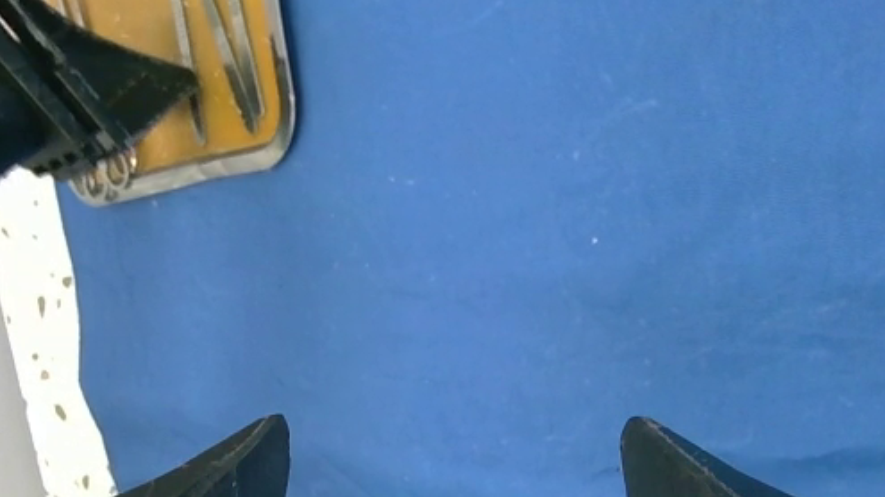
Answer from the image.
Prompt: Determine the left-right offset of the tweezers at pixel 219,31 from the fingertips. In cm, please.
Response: Left by 14.4 cm.

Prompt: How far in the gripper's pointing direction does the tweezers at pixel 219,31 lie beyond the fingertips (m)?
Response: 0.330 m.

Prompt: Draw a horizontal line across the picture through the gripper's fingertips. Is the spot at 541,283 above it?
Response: Yes.

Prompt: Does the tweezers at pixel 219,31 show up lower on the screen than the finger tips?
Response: No.

